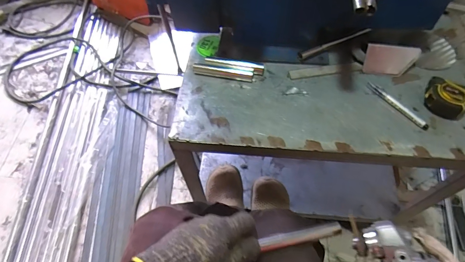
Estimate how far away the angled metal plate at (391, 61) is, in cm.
61.5
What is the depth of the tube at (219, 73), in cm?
63.1
